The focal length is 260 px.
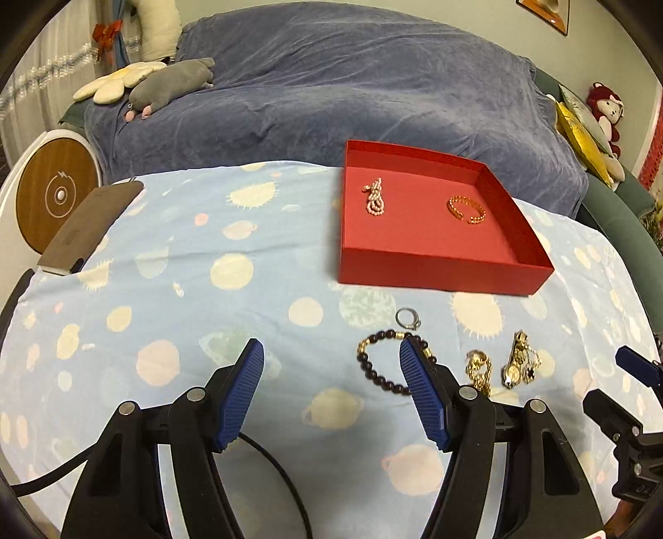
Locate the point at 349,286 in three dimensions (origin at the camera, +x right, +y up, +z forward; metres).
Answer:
(0.015, -0.007, 0.239)

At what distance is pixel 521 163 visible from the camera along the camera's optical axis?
2.257ft

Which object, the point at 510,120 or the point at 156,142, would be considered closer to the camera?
the point at 156,142

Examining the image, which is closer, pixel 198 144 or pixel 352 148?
pixel 352 148

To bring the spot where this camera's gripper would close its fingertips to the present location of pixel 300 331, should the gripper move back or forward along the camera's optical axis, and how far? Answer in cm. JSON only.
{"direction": "forward", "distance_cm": 7.8}

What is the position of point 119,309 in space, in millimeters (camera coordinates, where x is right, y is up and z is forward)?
(-225, -32, 199)

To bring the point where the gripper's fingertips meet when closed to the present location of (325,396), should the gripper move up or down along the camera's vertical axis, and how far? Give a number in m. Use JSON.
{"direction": "down", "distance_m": 0.052}

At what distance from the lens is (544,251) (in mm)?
220

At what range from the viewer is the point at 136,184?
12.89 inches

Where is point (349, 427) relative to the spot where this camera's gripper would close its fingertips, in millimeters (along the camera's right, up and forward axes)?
(12, -71, 31)

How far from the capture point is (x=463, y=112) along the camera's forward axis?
0.760m

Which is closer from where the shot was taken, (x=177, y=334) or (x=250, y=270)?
(x=177, y=334)

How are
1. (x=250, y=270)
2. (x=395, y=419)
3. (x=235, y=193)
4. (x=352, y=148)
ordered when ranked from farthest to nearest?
1. (x=352, y=148)
2. (x=235, y=193)
3. (x=250, y=270)
4. (x=395, y=419)

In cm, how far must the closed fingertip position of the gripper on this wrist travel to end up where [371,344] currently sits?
8.3

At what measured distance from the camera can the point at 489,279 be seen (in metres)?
0.223

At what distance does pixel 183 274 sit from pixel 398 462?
0.257 meters

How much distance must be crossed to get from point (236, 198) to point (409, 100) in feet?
2.654

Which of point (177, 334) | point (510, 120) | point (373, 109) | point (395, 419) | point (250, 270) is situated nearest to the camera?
point (395, 419)

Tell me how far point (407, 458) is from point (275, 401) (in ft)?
0.348

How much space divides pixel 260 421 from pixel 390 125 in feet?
2.638

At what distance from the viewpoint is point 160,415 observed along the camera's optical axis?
64 millimetres

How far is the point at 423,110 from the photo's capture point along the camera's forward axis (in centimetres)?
69.0

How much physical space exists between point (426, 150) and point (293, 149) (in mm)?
507

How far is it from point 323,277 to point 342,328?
56mm

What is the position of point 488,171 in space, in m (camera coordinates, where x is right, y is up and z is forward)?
(0.253, 0.175, 0.336)

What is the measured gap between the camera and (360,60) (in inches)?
31.39

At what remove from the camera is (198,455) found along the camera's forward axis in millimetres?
47
